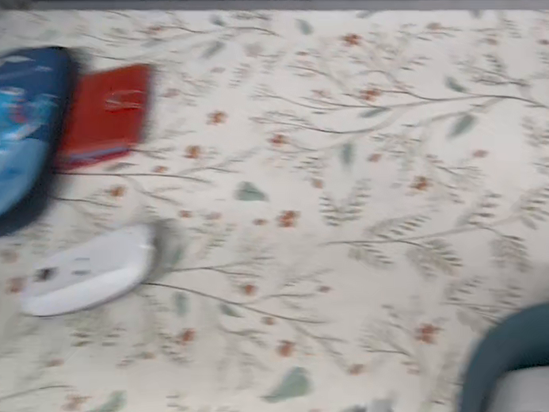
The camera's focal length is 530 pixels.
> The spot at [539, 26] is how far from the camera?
Roughly 0.446 m from the viewpoint.
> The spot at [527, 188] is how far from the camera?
Roughly 0.365 m from the viewpoint.
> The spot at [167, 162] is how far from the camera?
Roughly 0.514 m from the viewpoint.
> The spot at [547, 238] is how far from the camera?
Roughly 0.339 m from the viewpoint.
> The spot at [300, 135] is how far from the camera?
Roughly 0.475 m from the viewpoint.
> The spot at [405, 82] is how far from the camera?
Roughly 0.466 m from the viewpoint.
